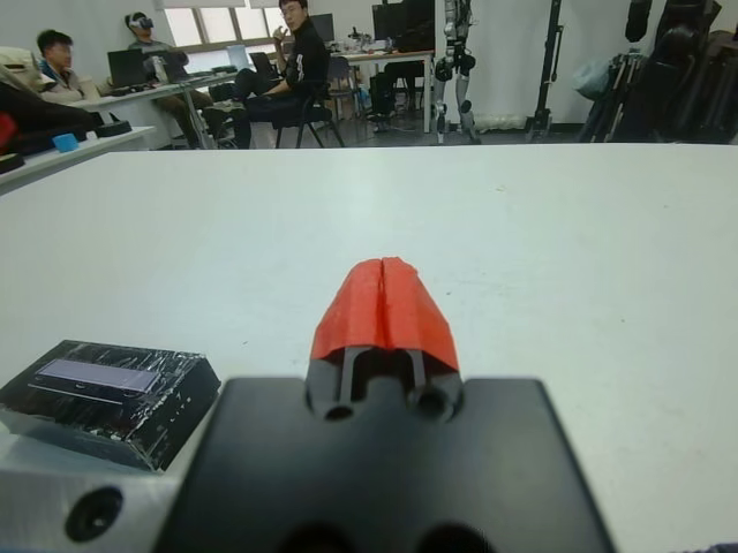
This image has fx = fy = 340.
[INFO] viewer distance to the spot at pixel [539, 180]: 445 mm
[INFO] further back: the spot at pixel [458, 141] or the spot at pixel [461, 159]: the spot at pixel [458, 141]
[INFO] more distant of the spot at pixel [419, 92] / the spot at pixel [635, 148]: the spot at pixel [419, 92]
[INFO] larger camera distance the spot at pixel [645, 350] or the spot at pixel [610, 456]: the spot at pixel [645, 350]
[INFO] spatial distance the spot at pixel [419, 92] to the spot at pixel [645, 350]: 3535 mm
